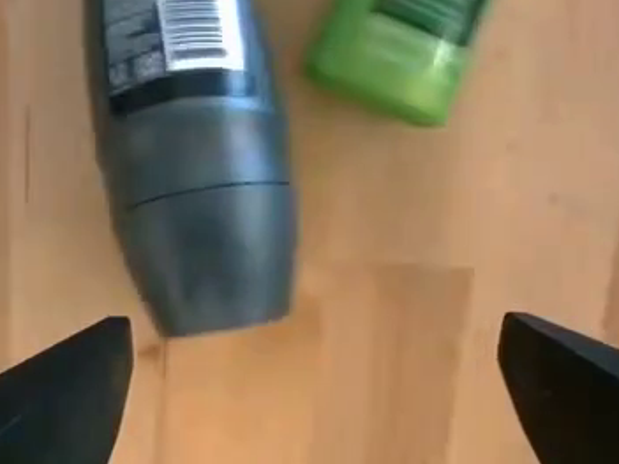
Checking: how far is the grey deodorant stick seen at (186, 122) from my camera right now? Use centimetres. A rough figure will do. Reply in plain English.
Roughly 12 cm from the viewpoint.
Check whether the distance from the camera to the green packet seen at (410, 13) is below 30 cm. (Y/N)
Y
How do the surface at (207, 133) and the surface at (343, 389) compare, which is closer to the camera? Reply in plain English.
The surface at (207, 133), it seems.
In terms of distance from the camera, by what margin does the surface at (339, 62) exceed the surface at (533, 396)? Use centimetres. A rough figure will do. Reply in plain English.
The surface at (339, 62) is 4 cm farther back.
Less than 6 cm from the camera: is that where the surface at (41, 41) is? (Y/N)
N
Find the depth of the surface at (212, 415). Use centimetres. A rough figure will do. Reply in plain English.
Close to 17 cm.
depth from camera for the surface at (313, 260)
Use centimetres. A rough figure will do. Reply in plain English.
The depth is 17 cm.
How far is the grey deodorant stick seen at (186, 122) to the green packet seen at (410, 13)? Use centimetres. A rough figure will do. Reply in plain English.
Straight line: 6 cm.
